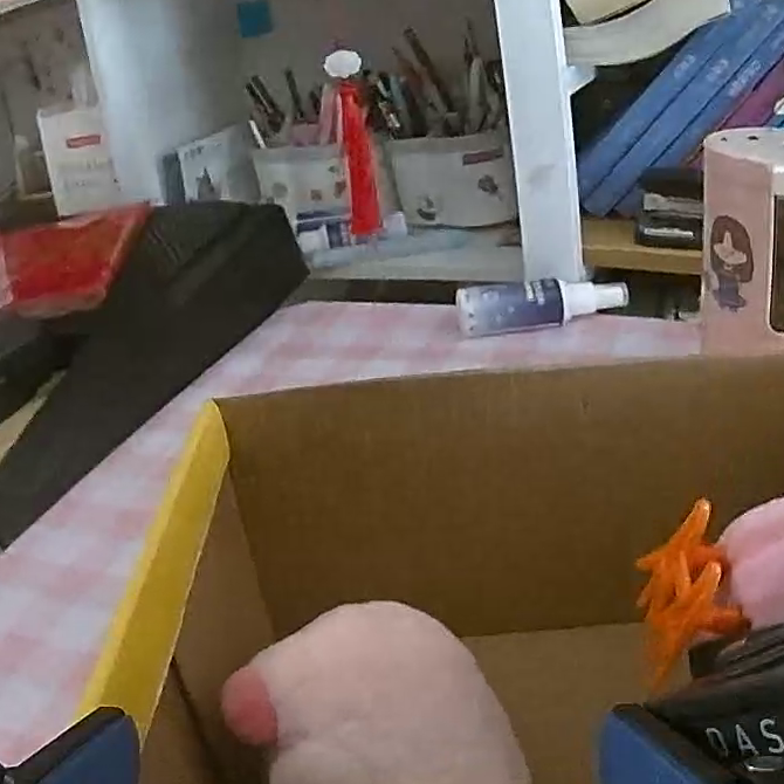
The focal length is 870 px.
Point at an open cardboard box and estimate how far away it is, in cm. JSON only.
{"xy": [183, 544], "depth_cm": 24.7}
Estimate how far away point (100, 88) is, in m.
0.72
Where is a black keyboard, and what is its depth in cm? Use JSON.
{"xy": [90, 355], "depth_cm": 57.5}
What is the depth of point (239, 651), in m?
0.29
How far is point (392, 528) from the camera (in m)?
0.32
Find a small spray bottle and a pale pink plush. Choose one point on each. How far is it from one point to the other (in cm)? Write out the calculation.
Small spray bottle: at (534, 303), depth: about 56.6 cm
Pale pink plush: at (382, 719), depth: about 23.4 cm
Offset in the image plane: about 22.1 cm
Depth offset = 56.6 - 23.4 = 33.2 cm
Straight-line distance = sqrt(offset in the image plane^2 + depth offset^2) = sqrt(22.1^2 + 33.2^2) = 39.9 cm
